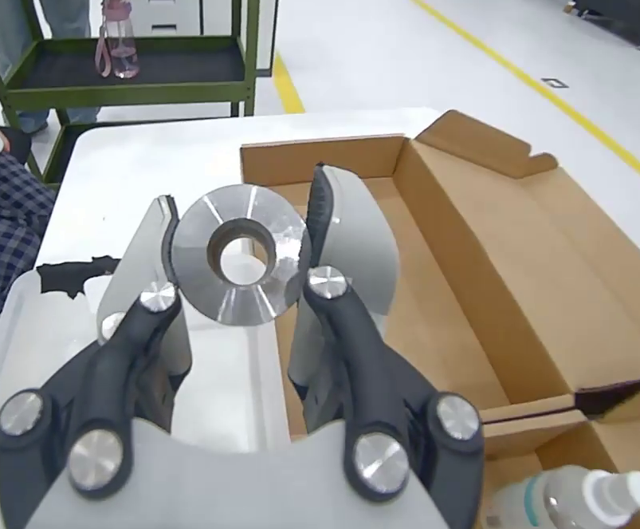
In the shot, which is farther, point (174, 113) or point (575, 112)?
point (575, 112)

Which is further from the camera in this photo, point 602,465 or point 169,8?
point 169,8

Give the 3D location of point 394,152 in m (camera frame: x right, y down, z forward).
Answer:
(0.092, -0.143, 0.498)

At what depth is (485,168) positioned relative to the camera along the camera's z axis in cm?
53.8

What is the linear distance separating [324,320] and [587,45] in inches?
146.23

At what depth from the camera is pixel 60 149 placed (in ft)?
3.615

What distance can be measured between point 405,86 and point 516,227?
5.939 ft

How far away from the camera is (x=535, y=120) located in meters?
1.943

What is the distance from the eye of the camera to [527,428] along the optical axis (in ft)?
0.946

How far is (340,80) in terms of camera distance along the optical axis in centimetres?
195.4

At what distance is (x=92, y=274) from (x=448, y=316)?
13.06 inches

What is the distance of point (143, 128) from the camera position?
535 millimetres

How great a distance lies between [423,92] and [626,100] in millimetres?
1257

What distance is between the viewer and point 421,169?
46.2cm

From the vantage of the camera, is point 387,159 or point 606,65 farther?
point 606,65

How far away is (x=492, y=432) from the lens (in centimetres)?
28.4

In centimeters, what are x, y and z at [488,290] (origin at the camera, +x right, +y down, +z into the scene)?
(15.0, 2.3, 38.1)
